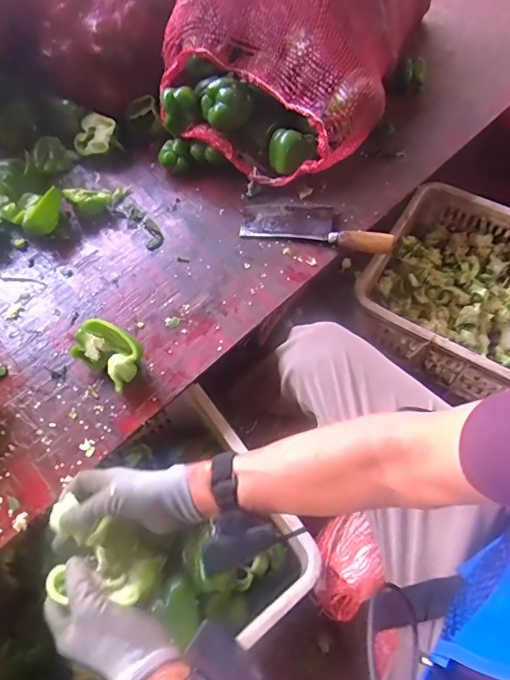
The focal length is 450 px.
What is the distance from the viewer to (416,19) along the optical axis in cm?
103.2

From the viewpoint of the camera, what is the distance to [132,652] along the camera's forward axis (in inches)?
15.31

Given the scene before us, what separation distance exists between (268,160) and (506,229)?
0.547 metres

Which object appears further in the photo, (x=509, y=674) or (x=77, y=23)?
(x=77, y=23)

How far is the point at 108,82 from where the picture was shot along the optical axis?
85.8 centimetres

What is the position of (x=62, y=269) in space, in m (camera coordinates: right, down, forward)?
(-0.322, -0.119, 0.753)

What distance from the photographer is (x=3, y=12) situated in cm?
83.2

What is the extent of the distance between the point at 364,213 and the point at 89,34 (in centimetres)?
60.8

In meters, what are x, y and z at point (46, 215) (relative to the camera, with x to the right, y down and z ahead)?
(-0.351, -0.211, 0.756)

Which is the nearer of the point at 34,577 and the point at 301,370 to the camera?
the point at 301,370

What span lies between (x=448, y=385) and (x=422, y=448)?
536 millimetres

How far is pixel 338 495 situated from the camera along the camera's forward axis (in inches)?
16.54

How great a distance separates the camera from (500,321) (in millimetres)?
942

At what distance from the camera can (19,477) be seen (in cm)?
57.8

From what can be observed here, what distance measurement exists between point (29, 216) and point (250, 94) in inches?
17.28

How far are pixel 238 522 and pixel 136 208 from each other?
1.971 ft

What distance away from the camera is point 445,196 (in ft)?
3.191

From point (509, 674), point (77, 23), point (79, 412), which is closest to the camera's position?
point (509, 674)

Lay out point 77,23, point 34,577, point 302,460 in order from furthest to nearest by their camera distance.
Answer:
point 77,23, point 34,577, point 302,460

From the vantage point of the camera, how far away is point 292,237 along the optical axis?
2.562 ft

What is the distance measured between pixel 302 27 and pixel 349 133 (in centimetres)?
19.6

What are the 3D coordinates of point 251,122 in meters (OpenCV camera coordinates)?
(-0.006, -0.408, 0.833)
